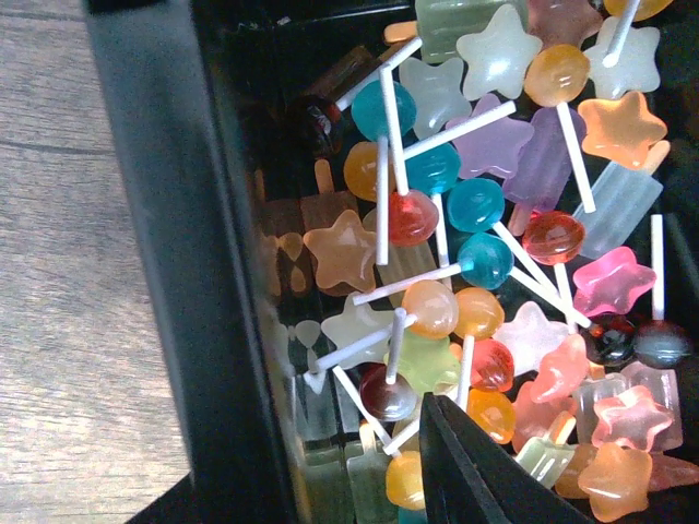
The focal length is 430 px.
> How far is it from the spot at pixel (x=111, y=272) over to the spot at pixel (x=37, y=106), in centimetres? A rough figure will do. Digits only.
5
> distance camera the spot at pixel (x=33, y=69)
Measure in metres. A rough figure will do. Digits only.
0.11
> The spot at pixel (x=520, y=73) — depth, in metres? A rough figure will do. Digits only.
0.11
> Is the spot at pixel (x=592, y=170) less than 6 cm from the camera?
no
